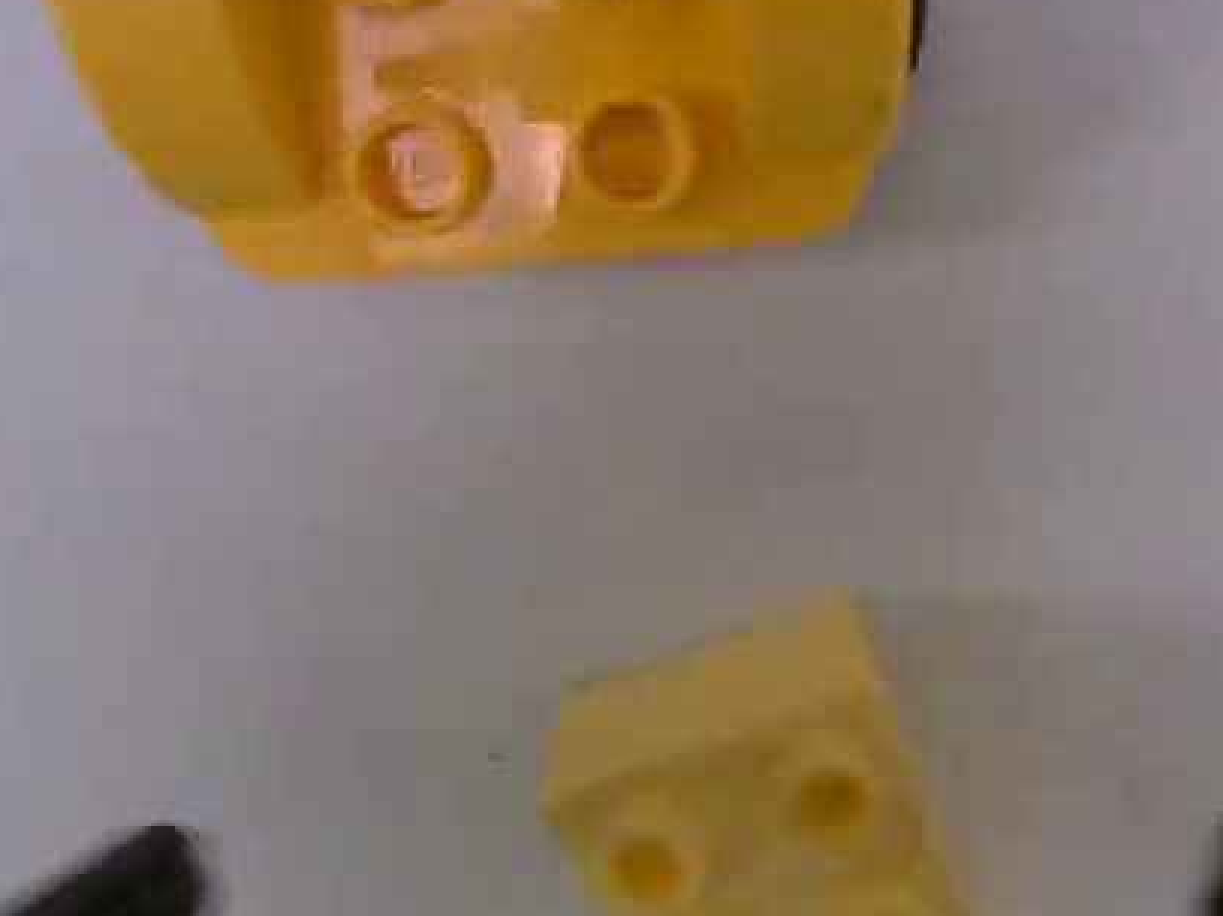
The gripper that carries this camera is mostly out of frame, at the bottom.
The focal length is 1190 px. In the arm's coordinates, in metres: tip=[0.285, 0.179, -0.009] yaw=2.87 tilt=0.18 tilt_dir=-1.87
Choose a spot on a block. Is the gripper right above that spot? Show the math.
Block: pixel (736, 809)
Going straight down, the gripper lands at: (717, 857)
Gap right in the picture ~ 0.001 m
Gap up in the picture ~ 0.003 m
Picture right, in the arm's axes = (cos(yaw), sin(yaw)) = (cos(2.87), sin(2.87)) = (-0.963, 0.268)
Picture up, in the arm's axes = (-sin(yaw), cos(yaw)) = (-0.268, -0.963)
Move = gap right * picture right + gap up * picture up = 0.001 * (-0.963, 0.268) + 0.003 * (-0.268, -0.963) = (-0.002, -0.003) m
Target = tip + move = (0.285, 0.179) + (-0.002, -0.003) = (0.283, 0.176) m
Length of the move = sqrt((-0.002)**2 + (-0.003)**2) = 0.004 m
Lined up (within 0.02 m)? 0.004 < 0.02, so yes
